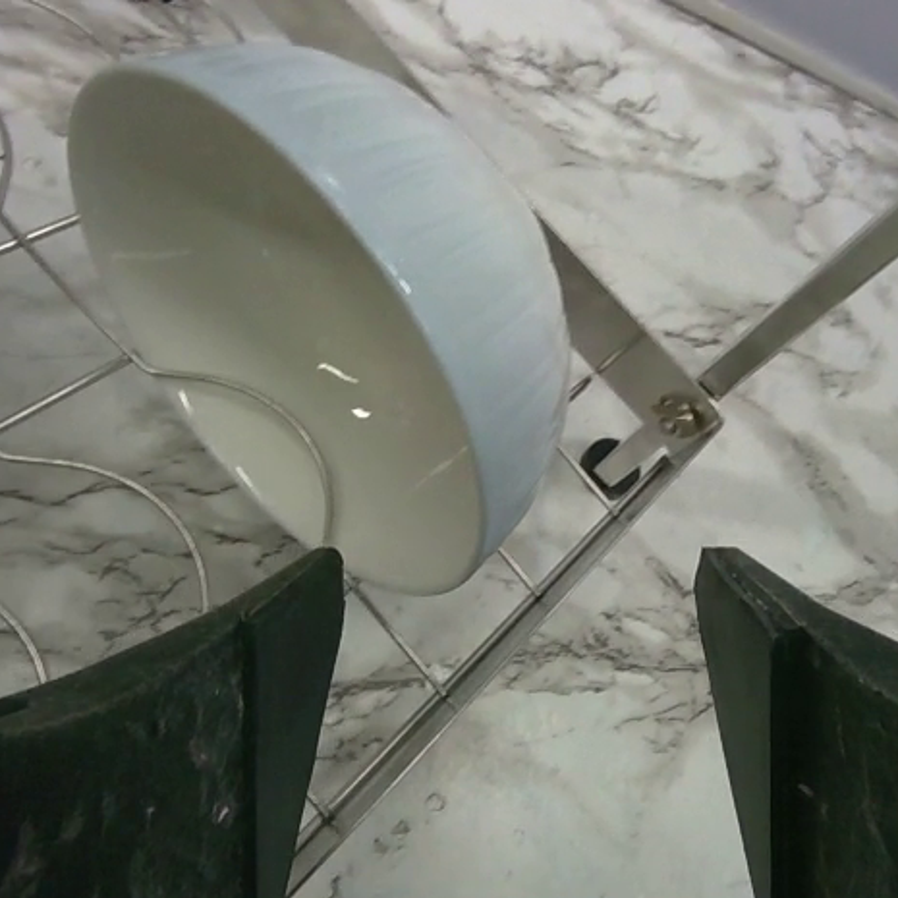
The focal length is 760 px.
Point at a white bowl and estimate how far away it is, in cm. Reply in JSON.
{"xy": [404, 261], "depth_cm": 11.3}
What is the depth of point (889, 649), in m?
0.09
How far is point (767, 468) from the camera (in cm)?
33.4
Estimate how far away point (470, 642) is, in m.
0.25
